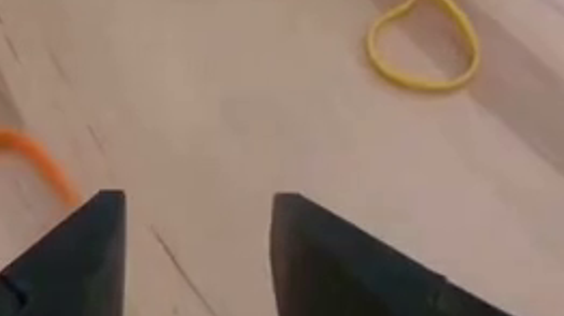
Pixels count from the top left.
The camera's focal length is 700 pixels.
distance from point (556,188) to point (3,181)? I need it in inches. 5.5 inches.
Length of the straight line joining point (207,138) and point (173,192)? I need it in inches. 0.7 inches.
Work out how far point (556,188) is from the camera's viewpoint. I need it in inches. 7.6 inches.
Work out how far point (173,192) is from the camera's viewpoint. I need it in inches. 6.7 inches.
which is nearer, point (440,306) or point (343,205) Point (440,306).
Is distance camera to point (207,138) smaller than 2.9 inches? Nope.
